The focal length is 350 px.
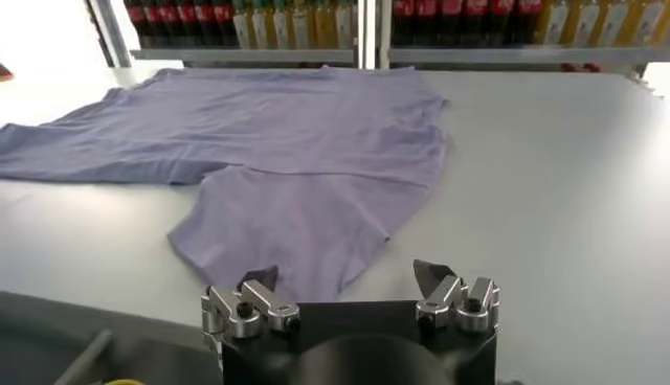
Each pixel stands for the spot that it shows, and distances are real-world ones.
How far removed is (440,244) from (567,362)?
111 mm

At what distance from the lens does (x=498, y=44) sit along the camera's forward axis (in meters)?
1.048

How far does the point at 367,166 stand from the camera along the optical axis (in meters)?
0.380

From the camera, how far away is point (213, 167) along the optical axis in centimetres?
39.4

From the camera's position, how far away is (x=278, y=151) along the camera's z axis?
42.1 centimetres

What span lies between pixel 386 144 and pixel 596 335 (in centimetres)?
27.4

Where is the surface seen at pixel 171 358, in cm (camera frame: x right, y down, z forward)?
(-10.5, 10.1, 21.6)

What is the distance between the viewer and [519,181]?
1.129 feet

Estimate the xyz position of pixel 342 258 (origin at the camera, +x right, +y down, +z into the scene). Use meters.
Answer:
(0.003, 0.048, 0.267)

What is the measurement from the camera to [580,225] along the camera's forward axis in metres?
0.288

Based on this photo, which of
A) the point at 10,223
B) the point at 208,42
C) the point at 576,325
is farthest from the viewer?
the point at 208,42

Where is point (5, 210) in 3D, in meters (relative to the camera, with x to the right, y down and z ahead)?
(-0.335, 0.014, 0.347)

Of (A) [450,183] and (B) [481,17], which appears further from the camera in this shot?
(B) [481,17]

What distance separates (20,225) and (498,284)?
1.389 ft

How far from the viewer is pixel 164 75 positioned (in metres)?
0.709

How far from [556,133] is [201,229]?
419mm

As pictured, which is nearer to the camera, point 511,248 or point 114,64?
point 511,248

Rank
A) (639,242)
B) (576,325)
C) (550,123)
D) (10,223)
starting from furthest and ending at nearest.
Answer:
(550,123), (10,223), (639,242), (576,325)

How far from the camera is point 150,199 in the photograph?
0.350 meters

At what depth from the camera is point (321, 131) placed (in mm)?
458

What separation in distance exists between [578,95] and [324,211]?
449 millimetres

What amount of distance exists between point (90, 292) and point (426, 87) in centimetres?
52.1

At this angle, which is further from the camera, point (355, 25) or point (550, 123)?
point (355, 25)
